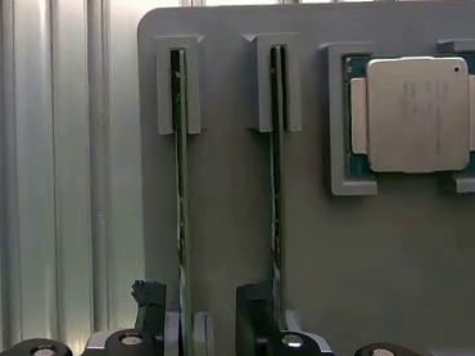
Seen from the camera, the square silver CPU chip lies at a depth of 0.19 meters.
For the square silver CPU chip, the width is 0.04 meters.
